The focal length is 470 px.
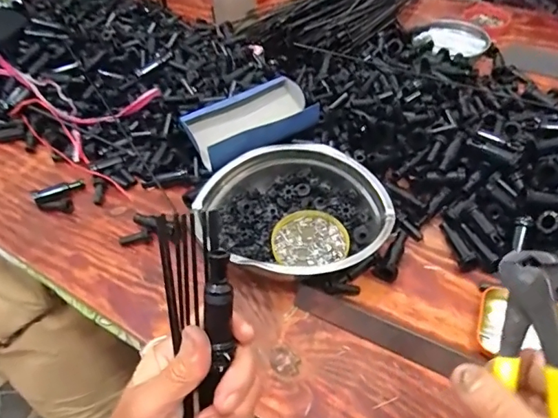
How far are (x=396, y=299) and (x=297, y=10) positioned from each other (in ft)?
1.933

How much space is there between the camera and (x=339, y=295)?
505mm

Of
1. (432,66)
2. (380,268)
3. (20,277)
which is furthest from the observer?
(20,277)

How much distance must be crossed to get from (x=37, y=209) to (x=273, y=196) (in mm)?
323

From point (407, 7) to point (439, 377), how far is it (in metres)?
0.822

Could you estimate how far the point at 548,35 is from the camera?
2.990 feet

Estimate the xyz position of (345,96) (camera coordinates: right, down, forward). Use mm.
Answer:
(92, -156, 658)

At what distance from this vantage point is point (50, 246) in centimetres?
58.6

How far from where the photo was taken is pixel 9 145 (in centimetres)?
74.4

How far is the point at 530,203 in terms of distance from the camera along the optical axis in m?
0.533

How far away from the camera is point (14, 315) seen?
93.0 cm

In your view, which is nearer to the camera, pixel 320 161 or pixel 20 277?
pixel 320 161

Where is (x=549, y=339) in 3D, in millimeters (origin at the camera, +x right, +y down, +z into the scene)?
(144, 70, 250)

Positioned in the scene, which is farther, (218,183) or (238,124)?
(238,124)

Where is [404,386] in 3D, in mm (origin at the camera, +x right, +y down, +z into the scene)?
(119, 168, 444)

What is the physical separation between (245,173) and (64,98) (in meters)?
0.364

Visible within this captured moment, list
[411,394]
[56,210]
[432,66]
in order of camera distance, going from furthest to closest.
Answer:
[432,66] > [56,210] > [411,394]

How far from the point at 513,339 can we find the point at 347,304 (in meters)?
0.233

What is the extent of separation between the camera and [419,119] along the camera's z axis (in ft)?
2.035

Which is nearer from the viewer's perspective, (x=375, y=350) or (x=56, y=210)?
(x=375, y=350)

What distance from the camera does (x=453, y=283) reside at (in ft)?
1.730

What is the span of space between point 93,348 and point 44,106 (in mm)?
525

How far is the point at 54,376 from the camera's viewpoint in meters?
1.038
